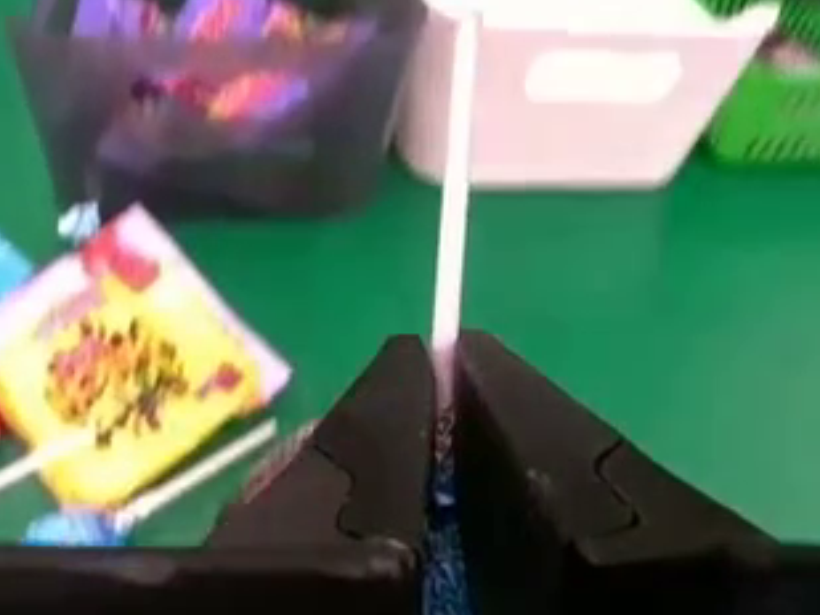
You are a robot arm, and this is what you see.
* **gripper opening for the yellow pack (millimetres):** 71
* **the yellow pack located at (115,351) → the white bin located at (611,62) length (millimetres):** 198
